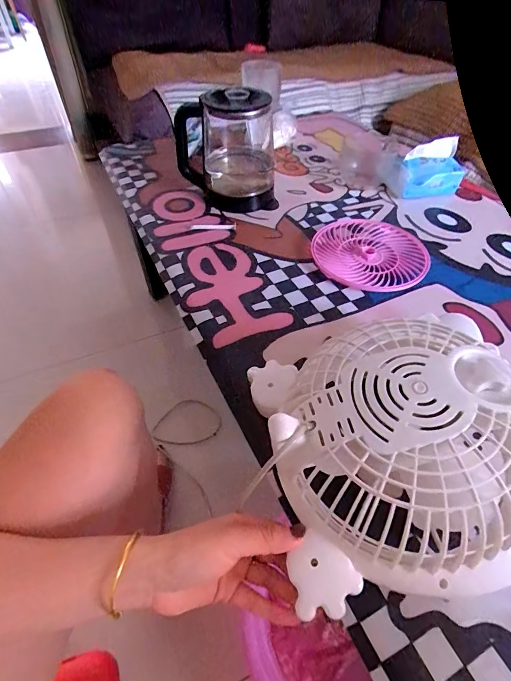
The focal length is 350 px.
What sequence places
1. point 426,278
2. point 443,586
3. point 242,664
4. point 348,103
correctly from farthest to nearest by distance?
point 348,103 → point 242,664 → point 426,278 → point 443,586

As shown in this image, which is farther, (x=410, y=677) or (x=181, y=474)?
(x=181, y=474)

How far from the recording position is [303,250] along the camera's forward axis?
0.577 metres

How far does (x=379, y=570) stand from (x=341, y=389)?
13.8cm

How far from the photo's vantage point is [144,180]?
721mm

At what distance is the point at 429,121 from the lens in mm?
1364

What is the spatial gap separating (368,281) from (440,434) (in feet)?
1.113

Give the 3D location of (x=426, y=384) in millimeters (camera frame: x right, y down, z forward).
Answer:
(121, 31, 251)

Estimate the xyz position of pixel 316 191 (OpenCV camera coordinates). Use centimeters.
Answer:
(12.4, -30.2, 71.6)

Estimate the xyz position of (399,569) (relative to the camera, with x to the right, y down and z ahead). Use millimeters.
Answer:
(105, 167, 259)

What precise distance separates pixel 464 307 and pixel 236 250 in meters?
0.353

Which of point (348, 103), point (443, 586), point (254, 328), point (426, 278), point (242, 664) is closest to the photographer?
point (443, 586)

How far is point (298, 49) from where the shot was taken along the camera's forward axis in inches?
53.93

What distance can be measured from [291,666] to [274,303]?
23.11 inches

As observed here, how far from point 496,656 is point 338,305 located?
0.383 metres

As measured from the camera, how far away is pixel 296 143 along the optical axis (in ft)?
2.884

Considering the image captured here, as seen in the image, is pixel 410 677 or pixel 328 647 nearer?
pixel 410 677

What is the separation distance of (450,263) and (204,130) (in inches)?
18.39

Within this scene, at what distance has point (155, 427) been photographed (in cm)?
84.7

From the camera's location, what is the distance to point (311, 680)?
1.833 ft

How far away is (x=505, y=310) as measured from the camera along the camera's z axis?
49.7 cm

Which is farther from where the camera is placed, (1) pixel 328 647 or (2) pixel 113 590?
(1) pixel 328 647

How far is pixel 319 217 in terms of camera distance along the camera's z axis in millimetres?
658
